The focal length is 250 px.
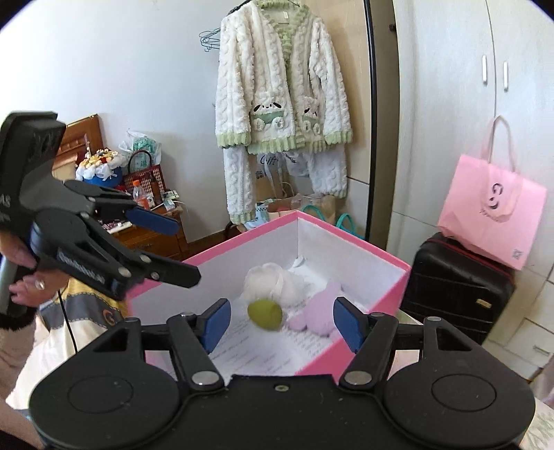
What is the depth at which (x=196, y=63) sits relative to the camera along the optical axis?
3.652ft

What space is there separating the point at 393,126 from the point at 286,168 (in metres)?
0.709

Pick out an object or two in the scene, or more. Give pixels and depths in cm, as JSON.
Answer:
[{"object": "fleece jacket", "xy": [277, 86], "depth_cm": 80.5}, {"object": "lilac plush", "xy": [319, 311], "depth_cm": 34.0}, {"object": "white plush", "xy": [273, 280], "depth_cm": 36.6}, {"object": "pink box", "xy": [346, 254], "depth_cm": 35.9}]

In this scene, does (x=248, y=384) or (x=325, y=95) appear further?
(x=325, y=95)

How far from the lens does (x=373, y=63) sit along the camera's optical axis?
0.545 meters

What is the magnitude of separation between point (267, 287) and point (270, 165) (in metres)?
1.275

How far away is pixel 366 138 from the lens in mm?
1032

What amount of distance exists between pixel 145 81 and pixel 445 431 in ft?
5.072

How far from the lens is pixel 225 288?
0.374 metres

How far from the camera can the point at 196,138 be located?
4.411 feet

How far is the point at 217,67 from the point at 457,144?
128.0 centimetres

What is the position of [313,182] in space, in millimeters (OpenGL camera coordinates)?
(158, 309, -1227)

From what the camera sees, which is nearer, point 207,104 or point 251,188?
point 251,188

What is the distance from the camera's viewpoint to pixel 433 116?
672 millimetres

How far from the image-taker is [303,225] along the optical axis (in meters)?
0.409

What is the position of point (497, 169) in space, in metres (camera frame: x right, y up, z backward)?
(0.633, 0.225, -0.532)

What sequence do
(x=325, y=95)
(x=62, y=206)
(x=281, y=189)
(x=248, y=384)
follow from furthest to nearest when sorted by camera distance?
(x=281, y=189)
(x=325, y=95)
(x=62, y=206)
(x=248, y=384)

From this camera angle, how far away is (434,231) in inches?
33.47
